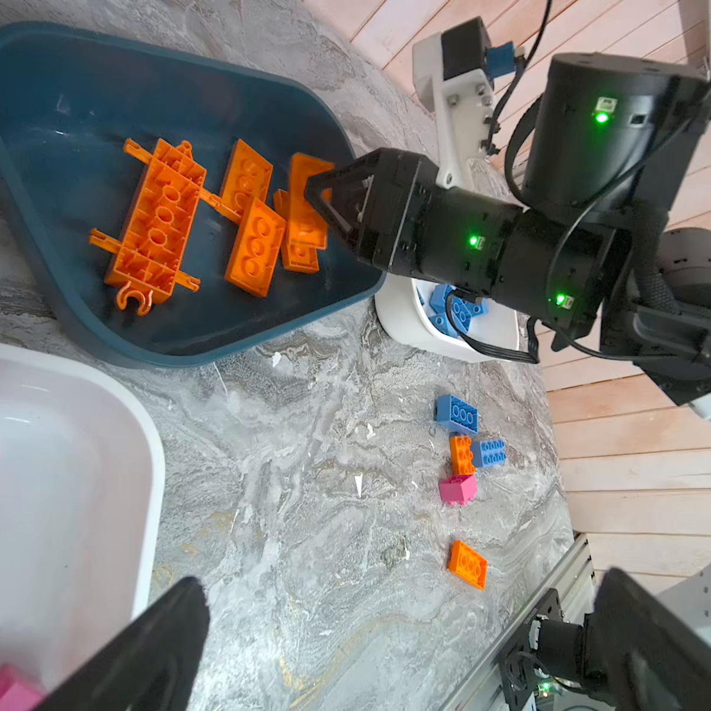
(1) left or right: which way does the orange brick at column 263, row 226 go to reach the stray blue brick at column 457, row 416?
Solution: right
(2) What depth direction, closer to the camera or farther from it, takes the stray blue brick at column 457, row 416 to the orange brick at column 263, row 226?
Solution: closer
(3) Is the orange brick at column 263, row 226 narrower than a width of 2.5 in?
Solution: Yep.
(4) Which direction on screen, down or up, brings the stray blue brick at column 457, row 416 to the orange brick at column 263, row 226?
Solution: up
